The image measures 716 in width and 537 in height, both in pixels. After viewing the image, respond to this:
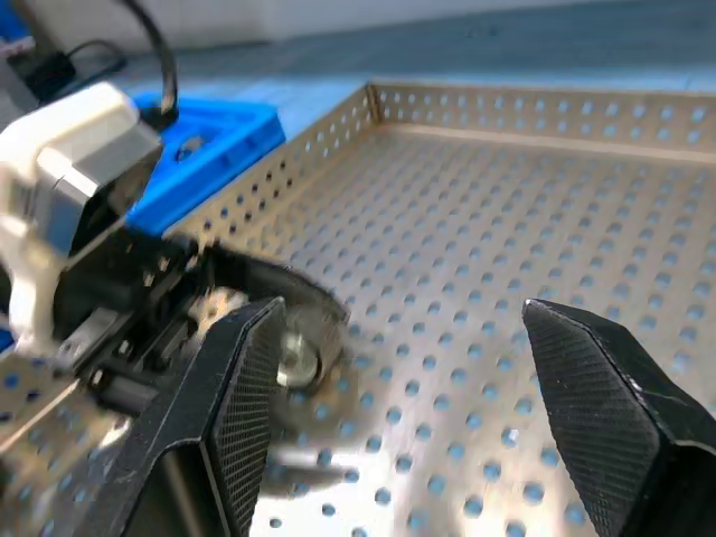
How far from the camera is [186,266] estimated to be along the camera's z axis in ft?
0.646

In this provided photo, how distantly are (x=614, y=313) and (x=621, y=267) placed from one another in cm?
2.9

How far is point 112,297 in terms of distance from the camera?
166mm

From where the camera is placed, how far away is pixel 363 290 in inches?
9.69

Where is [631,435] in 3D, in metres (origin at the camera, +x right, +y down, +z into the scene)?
(0.040, 0.023, 0.065)

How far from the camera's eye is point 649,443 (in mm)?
61

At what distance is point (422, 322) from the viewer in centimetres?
22.0

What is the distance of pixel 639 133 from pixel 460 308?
161 millimetres

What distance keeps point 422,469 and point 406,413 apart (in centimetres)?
2.4

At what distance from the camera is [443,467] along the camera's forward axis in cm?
16.8

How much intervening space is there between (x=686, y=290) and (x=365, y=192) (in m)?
0.197

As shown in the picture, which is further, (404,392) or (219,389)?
(404,392)

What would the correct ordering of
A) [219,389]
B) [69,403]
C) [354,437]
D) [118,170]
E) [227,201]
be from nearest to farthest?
[219,389]
[118,170]
[354,437]
[69,403]
[227,201]

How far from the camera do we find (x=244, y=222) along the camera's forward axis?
1.014 feet

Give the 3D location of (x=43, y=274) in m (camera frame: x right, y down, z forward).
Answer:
(-0.112, 0.000, 0.155)

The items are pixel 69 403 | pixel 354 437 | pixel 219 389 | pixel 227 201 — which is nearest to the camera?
pixel 219 389

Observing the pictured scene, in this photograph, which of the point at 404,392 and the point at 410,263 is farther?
the point at 410,263

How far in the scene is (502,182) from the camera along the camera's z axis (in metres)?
0.285

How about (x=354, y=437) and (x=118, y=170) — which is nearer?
(x=118, y=170)

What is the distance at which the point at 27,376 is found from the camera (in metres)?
0.228

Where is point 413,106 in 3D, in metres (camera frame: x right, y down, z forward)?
(0.044, -0.134, 0.352)

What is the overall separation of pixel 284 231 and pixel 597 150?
0.211 m

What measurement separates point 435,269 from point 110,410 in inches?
6.53
